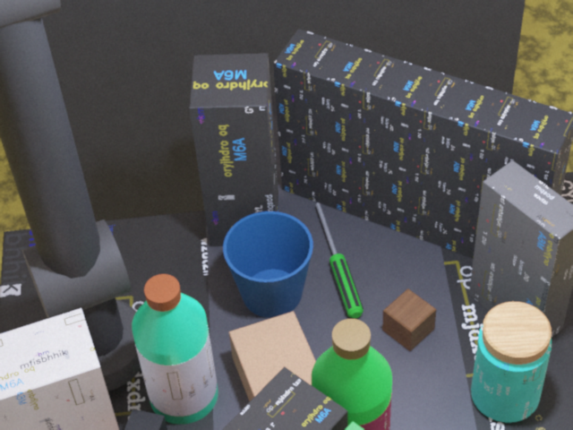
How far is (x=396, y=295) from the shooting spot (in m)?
1.213

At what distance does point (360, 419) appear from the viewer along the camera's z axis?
974 millimetres

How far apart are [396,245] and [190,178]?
0.515 m

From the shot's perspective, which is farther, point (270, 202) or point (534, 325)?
point (270, 202)

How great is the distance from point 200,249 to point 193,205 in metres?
0.484

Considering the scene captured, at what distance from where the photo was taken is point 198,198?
173.0 cm

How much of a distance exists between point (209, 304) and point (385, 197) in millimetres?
211

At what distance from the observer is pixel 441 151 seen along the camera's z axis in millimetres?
1143

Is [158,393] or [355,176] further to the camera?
[355,176]

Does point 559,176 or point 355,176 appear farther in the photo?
point 355,176

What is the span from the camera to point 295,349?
3.682ft

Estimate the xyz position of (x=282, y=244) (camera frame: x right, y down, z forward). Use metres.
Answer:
(-0.004, 0.029, 1.210)

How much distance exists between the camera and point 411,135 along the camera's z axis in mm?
1147

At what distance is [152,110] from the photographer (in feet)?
5.206

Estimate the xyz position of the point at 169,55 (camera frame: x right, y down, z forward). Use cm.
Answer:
(-14.8, -20.1, 151.6)

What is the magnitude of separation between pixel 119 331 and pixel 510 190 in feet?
1.275

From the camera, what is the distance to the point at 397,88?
1135 millimetres
